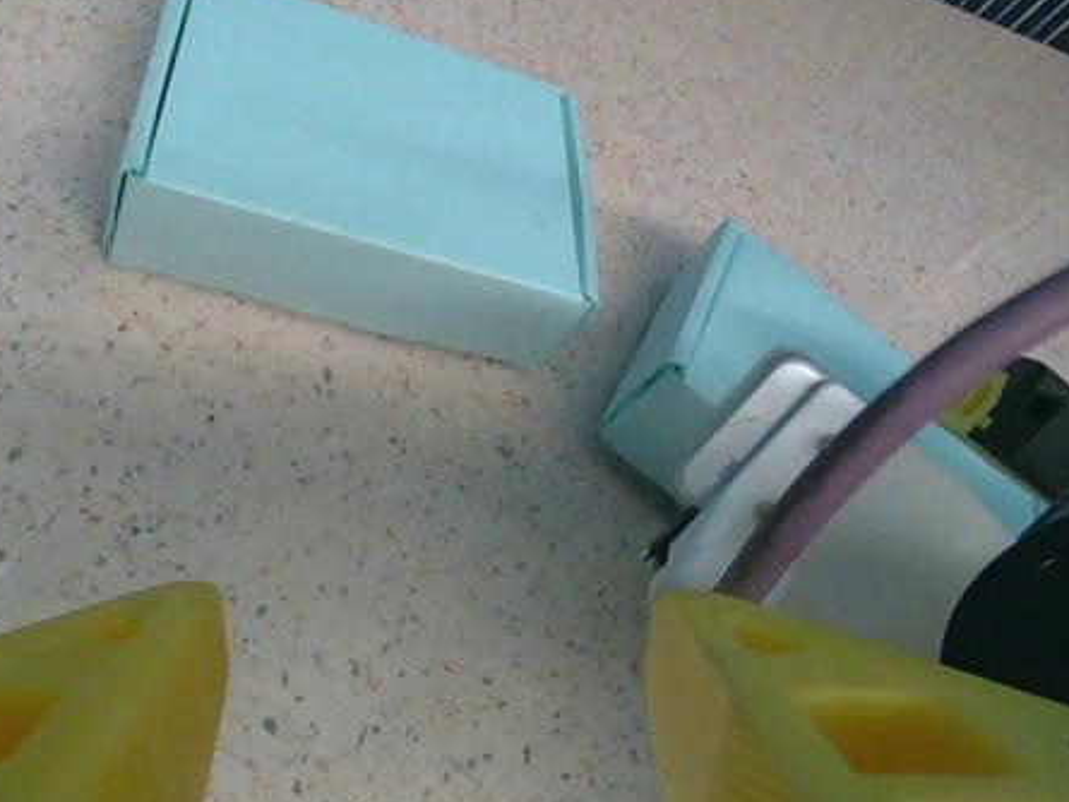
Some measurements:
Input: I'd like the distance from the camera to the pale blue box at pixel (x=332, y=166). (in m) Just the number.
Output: 0.290
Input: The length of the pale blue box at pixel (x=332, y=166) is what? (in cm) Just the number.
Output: 15.4
